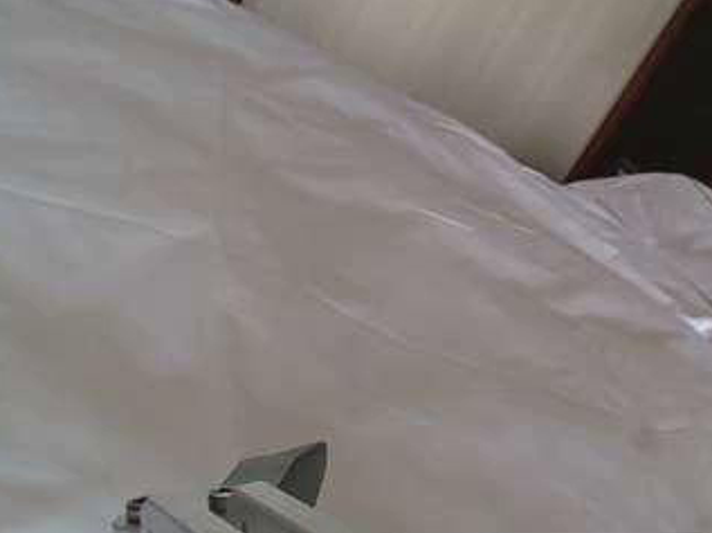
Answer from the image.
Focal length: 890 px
more distant of pixel <430, 516> / pixel <315, 333>:
pixel <315, 333>
pixel <504, 131> depth (meters):
3.57
pixel <679, 313> camera distance (meters):
1.09
farther object (pixel <30, 57> | pixel <347, 95>):
pixel <347, 95>
pixel <578, 306> camera distance (meters):
0.86
direct distance pixel <430, 516>–pixel <347, 95> (meters):
0.74
